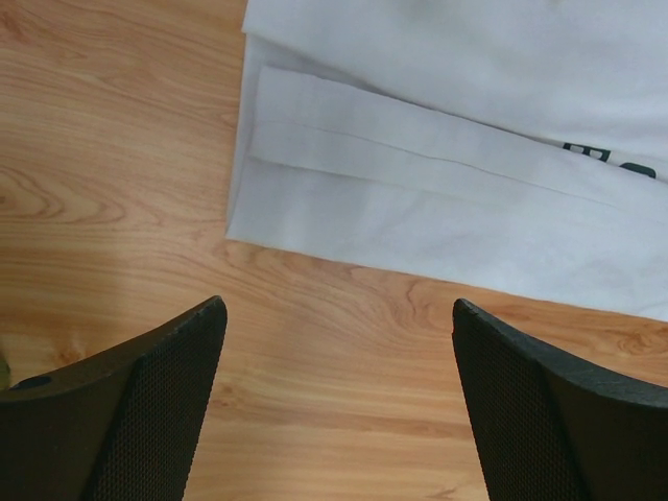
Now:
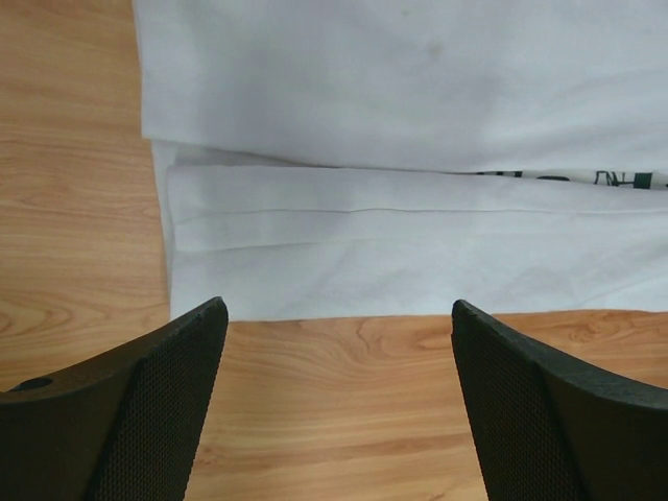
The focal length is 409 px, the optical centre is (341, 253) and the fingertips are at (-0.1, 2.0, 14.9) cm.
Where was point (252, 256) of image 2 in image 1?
[321, 183]
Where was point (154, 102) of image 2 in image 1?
out of view
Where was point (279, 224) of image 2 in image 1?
[355, 153]
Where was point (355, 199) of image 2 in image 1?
[436, 146]
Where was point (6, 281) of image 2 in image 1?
[68, 162]
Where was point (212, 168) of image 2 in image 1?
[303, 76]
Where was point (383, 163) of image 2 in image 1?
[473, 113]
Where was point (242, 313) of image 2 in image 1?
[299, 244]
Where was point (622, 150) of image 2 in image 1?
out of view
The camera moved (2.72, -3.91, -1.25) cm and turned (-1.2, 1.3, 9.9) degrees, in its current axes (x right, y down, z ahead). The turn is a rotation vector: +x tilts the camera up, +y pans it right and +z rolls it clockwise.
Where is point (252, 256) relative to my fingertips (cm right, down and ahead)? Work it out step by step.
Match in image 1: (321, 183)
Lens distortion: small
Without the rotation = (321, 183) rotated by (1.2, -1.3, -9.9) degrees = (299, 179)
Shift in y = 179 - 256 = -77 px
Pixels from centre = 179 - 253 = -74 px
Depth = (focal length × move down - pixels from centre × move ahead) / shift = (409 × (-3.91) - (-74) × (-1.25)) / (-77) = (-1599.19 - 92.5) / (-77) = -1691.69 / (-77) = 22.0 cm
Right of the camera = (x - centre x) × depth / focal length = (252 - 341) × 22.0 / 409 = -4.8 cm
Down from the camera = (y - centre y) × depth / focal length = (256 - 253) × 22.0 / 409 = 0.2 cm
Offset = (right, down, depth) - fingertips = (-4.8, 0.2, 22.0) - (-0.1, 2.0, 14.9) = (-4.7, -1.8, 7.1) cm
Between the fingers? no
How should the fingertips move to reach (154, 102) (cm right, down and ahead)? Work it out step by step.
Match in image 1: out of view, so can't triangulate
Estimated depth ≈ 18.4 cm
Right of the camera = (x - centre x) × depth / focal length = (154 - 341) × 18.4 / 409 = -8.4 cm
Down from the camera = (y - centre y) × depth / focal length = (102 - 253) × 18.4 / 409 = -6.8 cm
Offset = (right, down, depth) - fingertips = (-8.4, -6.8, 18.4) - (-0.1, 2.0, 14.9) = (-8.3, -8.8, 3.5) cm
Between the fingers? no
